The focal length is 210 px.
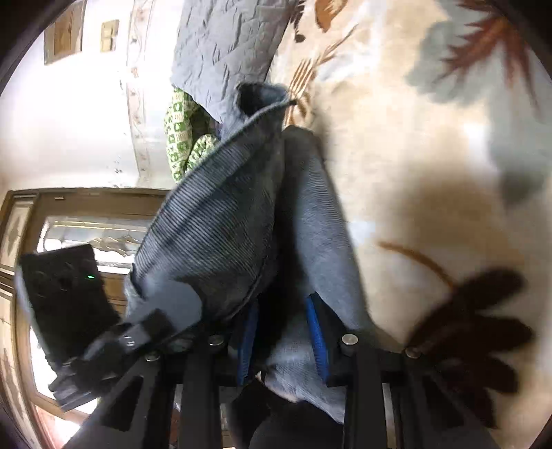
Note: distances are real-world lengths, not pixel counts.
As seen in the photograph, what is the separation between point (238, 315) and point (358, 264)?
6.3cm

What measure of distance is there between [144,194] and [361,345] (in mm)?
1529

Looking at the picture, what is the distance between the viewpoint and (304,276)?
110mm

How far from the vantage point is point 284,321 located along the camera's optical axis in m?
0.111

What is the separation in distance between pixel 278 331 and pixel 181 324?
57 millimetres

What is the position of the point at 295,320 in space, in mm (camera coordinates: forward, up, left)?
(108, -41, -8)

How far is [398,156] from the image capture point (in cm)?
7.5

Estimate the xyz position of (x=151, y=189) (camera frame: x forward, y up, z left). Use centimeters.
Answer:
(121.8, 36.6, 87.3)

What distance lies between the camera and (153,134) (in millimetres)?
922

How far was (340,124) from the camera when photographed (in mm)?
112

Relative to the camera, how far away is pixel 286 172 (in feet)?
0.406

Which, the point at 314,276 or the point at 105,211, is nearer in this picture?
the point at 314,276

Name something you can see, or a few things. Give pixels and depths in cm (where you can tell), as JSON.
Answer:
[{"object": "pants", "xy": [221, 221], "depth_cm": 7.8}, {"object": "wooden door", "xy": [69, 221]}, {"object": "blanket", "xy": [431, 173], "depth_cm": 6.0}]

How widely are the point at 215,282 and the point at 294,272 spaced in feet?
0.151

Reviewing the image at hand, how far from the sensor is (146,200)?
1.214m

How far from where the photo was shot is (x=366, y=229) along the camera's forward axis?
0.094 m

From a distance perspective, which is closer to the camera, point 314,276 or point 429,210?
point 429,210

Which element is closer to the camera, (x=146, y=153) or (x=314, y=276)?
(x=314, y=276)
